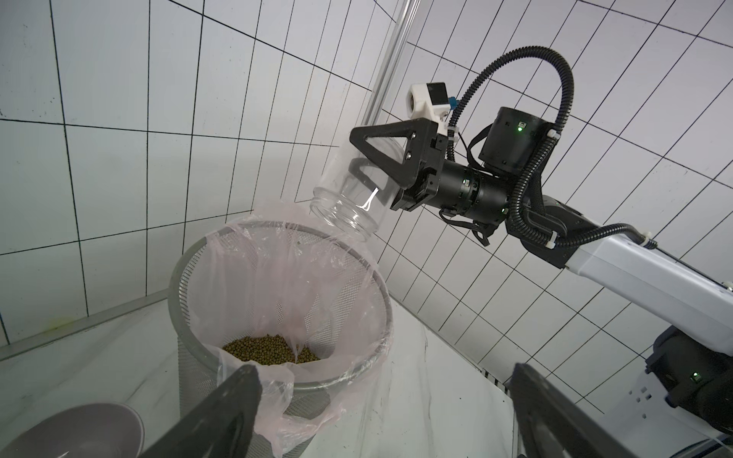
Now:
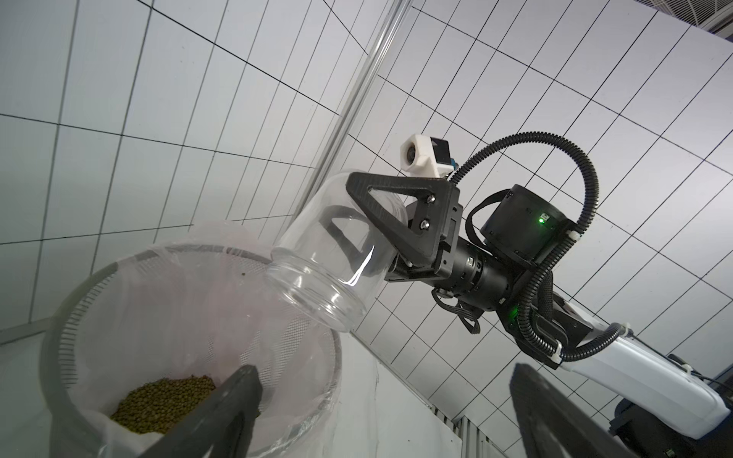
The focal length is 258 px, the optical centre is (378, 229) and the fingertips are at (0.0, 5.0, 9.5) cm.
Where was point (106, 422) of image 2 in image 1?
[219, 350]
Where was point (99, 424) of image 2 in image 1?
[214, 351]
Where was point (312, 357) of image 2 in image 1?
[365, 313]
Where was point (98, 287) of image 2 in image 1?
[195, 257]
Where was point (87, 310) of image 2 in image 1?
[192, 272]
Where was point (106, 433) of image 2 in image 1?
[220, 357]
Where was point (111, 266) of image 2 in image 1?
[202, 240]
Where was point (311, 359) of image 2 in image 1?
[365, 315]
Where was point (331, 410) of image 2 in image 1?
[386, 354]
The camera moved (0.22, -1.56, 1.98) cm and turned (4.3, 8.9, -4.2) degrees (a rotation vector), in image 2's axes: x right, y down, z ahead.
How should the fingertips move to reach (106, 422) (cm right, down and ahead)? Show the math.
In image 1: (219, 350)
Lens distortion: small
With the camera's turn undone = (219, 350) rotated by (-4.3, -8.9, 4.2) degrees = (138, 376)
Shift in y = 376 − 422 = -46 px
Pixels from centre = 376 − 229 = 147 px
Depth = (focal length × move down − pixels from centre × move ahead) ÷ shift = (258 × (-1.56) − 147 × 1.98) ÷ (-46) = (-402.48 − 291.06) ÷ (-46) = -693.54 ÷ (-46) = 15.1 cm
Right of the camera ≈ -16.0 cm
Down from the camera ≈ 10.6 cm
Offset = (right, down, depth) − fingertips = (-16.0, 10.6, 15.1) − (0.0, 5.0, 9.5) = (-16.0, 5.6, 5.6) cm
Between the fingers? no
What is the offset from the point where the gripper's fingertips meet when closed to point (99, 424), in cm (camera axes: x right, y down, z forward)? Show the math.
In image 1: (214, 351)
Lens distortion: small
With the camera's turn undone = (214, 351) rotated by (-4.3, -8.9, 4.2) degrees = (131, 377)
Shift in y = 377 − 424 = -47 px
Pixels from centre = 377 − 229 = 148 px
Depth = (focal length × move down − pixels from centre × move ahead) ÷ shift = (258 × (-1.56) − 148 × 1.98) ÷ (-47) = (-402.48 − 293.04) ÷ (-47) = -695.52 ÷ (-47) = 14.8 cm
Right of the camera ≈ -16.1 cm
Down from the camera ≈ 10.4 cm
Offset = (right, down, depth) − fingertips = (-16.1, 10.4, 14.8) − (0.0, 5.0, 9.5) = (-16.1, 5.4, 5.3) cm
Between the fingers? no
